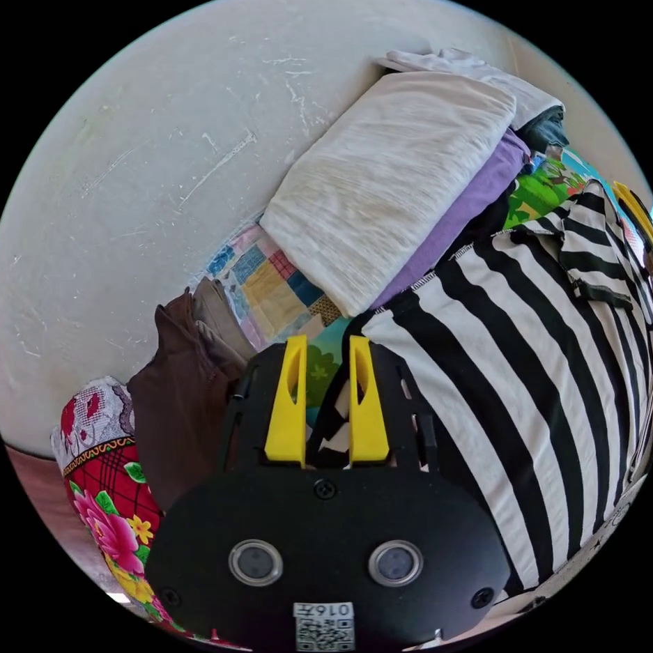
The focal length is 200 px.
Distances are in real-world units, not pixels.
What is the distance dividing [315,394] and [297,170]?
45.6 cm

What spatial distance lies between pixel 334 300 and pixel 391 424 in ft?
0.67

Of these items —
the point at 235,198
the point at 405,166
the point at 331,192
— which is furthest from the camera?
the point at 235,198

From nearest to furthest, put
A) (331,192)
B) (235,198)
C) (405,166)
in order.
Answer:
(405,166) → (331,192) → (235,198)

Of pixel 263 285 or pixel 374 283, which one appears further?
pixel 263 285

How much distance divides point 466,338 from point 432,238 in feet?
0.46

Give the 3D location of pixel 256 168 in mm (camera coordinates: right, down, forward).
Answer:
(-175, -395, 379)

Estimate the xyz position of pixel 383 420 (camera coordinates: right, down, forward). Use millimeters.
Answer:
(22, 37, 69)

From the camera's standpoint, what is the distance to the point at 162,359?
35.6 cm

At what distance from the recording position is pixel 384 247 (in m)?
0.23

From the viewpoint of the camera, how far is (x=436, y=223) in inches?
8.28

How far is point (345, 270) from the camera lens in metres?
0.25

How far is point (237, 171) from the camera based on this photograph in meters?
0.36

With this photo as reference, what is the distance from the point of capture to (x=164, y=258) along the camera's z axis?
15.52 inches

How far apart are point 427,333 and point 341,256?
6.09 inches

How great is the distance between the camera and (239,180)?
0.38m

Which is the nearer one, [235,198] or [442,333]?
[442,333]

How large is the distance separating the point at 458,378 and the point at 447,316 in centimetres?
8.6

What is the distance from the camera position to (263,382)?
86 millimetres

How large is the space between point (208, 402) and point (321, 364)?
0.18 m

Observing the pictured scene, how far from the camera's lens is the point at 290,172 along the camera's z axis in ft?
1.24

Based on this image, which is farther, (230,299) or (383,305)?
(230,299)

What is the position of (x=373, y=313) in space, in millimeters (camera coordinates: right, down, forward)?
(66, -19, 272)
